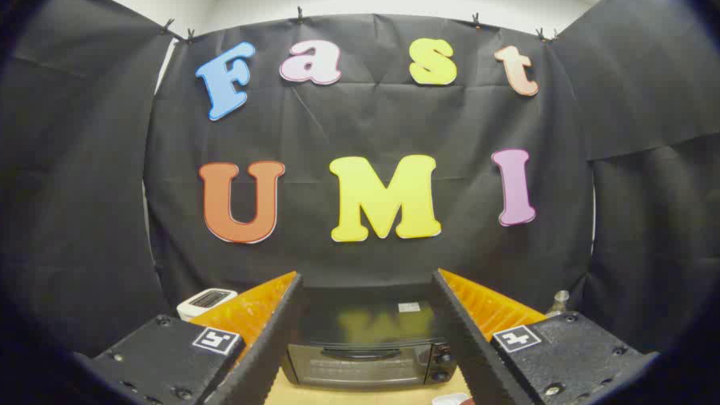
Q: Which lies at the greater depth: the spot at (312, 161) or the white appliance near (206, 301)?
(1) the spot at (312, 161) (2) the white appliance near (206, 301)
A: 1
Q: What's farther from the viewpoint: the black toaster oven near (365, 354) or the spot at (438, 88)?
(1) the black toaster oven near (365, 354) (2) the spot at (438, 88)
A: 2
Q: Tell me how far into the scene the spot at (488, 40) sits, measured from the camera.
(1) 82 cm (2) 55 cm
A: 1
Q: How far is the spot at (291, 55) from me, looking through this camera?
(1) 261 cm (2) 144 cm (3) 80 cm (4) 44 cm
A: 3
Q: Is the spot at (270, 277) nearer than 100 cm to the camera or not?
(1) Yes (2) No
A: 1
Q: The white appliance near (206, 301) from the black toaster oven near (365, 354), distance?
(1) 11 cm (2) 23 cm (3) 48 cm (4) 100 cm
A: 3
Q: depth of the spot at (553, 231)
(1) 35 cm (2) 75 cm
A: 2
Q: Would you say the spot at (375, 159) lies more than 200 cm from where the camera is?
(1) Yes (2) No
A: 2
